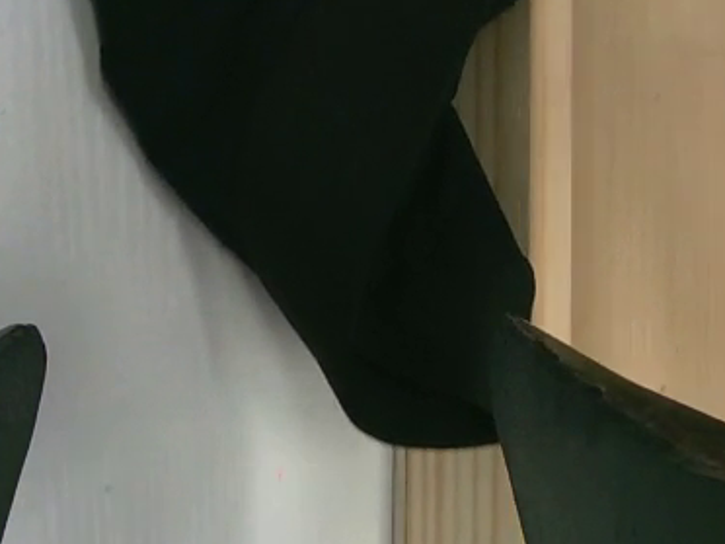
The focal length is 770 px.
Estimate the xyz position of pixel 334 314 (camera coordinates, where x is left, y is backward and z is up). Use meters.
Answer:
(0.007, -0.175, -0.010)

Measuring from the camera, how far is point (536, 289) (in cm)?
20.2

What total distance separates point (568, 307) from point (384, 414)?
0.194 ft

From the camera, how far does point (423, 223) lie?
0.185 metres

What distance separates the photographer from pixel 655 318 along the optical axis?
32.6cm

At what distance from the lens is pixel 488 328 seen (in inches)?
7.33

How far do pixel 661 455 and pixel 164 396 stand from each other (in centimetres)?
13.1

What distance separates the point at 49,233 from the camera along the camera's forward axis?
0.549 feet

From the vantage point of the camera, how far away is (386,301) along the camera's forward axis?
184 mm

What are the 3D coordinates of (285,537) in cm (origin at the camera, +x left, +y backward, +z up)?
(2.1, -21.3, -7.3)

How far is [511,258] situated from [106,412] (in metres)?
0.103

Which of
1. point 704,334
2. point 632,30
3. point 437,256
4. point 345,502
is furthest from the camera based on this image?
point 704,334

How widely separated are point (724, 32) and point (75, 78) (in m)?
0.303

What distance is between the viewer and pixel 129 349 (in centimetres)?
18.1

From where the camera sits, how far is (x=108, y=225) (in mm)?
176

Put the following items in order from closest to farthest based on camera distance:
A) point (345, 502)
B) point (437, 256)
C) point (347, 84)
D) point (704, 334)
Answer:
point (347, 84)
point (437, 256)
point (345, 502)
point (704, 334)

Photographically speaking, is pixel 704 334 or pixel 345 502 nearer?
pixel 345 502

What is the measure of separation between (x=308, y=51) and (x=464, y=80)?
0.210ft

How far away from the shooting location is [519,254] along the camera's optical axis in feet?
0.627

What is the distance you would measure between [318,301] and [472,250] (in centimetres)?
3.9

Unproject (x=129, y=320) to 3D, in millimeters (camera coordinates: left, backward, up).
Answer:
(56, -181, -12)

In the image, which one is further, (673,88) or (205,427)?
(673,88)

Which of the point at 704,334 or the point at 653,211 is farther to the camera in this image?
the point at 704,334
